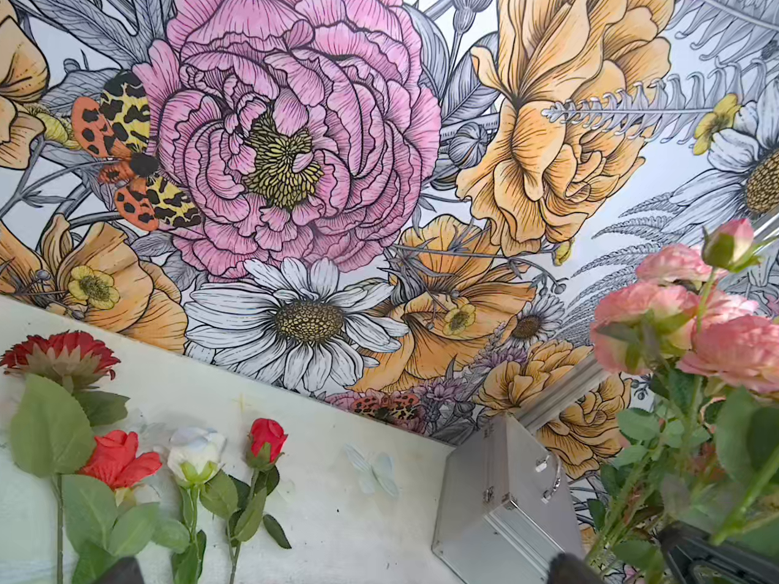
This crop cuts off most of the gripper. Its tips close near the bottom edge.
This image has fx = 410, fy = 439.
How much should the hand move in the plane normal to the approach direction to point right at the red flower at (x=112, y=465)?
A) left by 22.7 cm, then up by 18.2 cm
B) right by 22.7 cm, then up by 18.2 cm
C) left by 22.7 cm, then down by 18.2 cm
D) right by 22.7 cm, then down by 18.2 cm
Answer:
C
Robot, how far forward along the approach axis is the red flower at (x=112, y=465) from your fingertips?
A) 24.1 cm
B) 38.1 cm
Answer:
A
